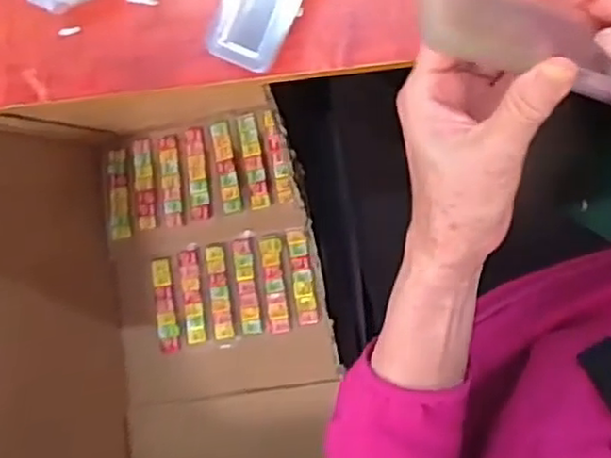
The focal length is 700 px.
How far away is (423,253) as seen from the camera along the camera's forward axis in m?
0.358

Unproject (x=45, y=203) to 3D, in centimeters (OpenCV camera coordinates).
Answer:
(-30.8, -3.5, 89.5)

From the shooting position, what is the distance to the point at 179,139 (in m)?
0.971

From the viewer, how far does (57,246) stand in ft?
2.987

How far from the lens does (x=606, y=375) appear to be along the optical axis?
38.3 cm

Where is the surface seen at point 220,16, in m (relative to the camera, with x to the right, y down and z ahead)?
(-0.055, -0.143, 0.470)

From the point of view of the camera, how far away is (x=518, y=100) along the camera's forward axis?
12.15 inches

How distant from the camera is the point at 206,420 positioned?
995 millimetres

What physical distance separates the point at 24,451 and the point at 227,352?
0.274 meters

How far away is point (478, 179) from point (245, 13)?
219 millimetres

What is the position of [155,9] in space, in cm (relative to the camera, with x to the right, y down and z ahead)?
(-10.6, -15.8, 50.9)

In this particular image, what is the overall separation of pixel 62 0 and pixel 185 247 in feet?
1.616

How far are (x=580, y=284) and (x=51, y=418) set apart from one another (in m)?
0.639

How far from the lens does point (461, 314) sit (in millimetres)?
388

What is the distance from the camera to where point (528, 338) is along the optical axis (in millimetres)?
489

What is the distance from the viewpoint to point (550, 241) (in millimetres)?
1037

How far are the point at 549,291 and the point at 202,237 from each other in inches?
22.15

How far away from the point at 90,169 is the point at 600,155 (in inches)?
28.75
